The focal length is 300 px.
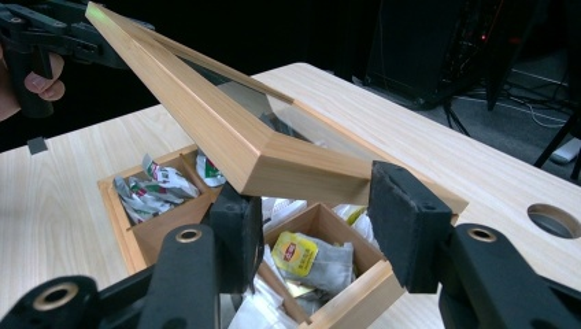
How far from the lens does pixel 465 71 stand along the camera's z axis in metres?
1.865

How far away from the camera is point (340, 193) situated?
0.322 ft

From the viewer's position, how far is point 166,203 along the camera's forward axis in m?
0.267

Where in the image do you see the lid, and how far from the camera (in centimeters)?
(206, 117), 8.9 centimeters

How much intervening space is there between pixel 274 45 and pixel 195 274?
149.2 centimetres

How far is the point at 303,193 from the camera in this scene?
8.8 cm

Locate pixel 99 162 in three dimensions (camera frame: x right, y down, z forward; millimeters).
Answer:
(-272, -2, 422)

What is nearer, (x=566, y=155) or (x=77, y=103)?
(x=77, y=103)

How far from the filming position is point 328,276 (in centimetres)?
22.0

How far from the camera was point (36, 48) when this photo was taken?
0.716ft

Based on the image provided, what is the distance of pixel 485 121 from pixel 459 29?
1.703 feet

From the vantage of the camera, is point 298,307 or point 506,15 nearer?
point 298,307

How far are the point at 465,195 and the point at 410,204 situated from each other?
342 mm

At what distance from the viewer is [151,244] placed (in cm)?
25.4

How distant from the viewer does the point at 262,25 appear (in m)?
1.320

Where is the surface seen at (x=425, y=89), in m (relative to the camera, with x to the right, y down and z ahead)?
(0.765, -0.420, 1.675)

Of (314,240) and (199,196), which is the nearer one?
(314,240)

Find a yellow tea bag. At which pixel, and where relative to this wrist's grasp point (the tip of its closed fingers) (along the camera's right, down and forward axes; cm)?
(296, 252), offset (-0.4, 6.1, 11.6)

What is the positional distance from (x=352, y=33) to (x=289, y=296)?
1.565 m
